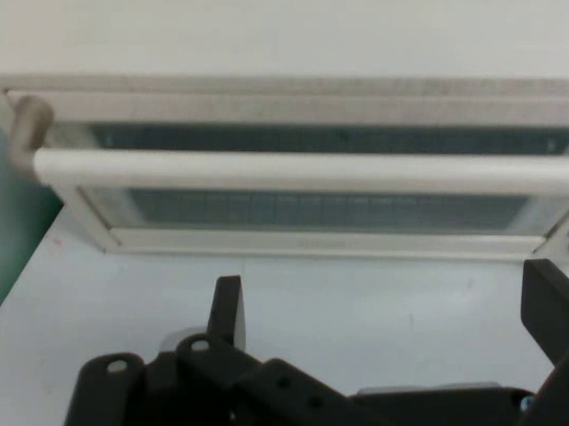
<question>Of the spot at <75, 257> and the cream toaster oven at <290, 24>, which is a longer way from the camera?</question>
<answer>the spot at <75, 257></answer>
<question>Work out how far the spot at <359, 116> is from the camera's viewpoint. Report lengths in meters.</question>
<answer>about 0.381 m</answer>
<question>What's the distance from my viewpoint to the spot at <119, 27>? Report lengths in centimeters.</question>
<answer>about 37.7 cm</answer>
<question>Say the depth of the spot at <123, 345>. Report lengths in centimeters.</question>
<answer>about 63.2 cm</answer>
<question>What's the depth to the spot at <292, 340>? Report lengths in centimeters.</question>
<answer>about 62.7 cm</answer>
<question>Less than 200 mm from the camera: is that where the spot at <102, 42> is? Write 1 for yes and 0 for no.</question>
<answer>0</answer>
